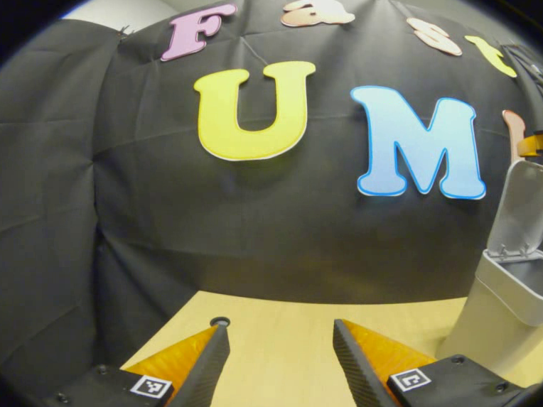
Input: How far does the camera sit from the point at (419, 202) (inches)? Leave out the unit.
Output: 19.3
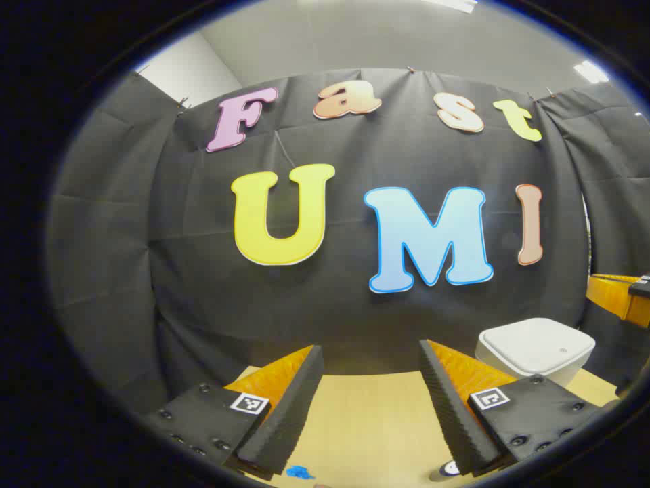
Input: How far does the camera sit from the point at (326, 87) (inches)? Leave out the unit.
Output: 25.4
